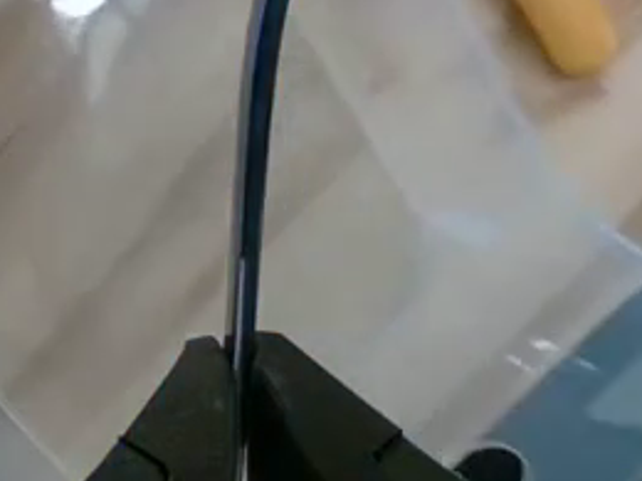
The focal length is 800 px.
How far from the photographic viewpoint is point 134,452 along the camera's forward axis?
0.071m

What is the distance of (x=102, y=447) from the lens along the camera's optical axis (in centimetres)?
20.6

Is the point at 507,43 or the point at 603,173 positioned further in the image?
the point at 603,173

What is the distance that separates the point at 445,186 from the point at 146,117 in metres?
0.085

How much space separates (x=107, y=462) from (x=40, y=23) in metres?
0.133

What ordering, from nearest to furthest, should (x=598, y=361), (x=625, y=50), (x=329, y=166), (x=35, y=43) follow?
(x=35, y=43)
(x=329, y=166)
(x=625, y=50)
(x=598, y=361)

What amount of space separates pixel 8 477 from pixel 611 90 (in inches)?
7.66

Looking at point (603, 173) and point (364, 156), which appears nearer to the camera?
point (364, 156)

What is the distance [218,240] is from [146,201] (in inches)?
0.86

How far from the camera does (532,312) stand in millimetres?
251

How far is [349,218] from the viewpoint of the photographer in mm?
218

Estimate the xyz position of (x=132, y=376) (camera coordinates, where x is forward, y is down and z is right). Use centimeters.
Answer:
(20.4, 3.6, -4.9)

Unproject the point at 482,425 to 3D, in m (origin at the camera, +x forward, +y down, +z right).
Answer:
(0.256, 0.056, 0.047)

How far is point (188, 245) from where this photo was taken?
0.201m

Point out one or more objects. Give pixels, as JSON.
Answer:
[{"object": "thin spoon handle", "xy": [260, 75]}, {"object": "clear container", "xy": [97, 198]}]

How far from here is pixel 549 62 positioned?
23.0 cm

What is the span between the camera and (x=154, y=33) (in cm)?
18.4

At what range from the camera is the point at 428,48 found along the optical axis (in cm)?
21.5
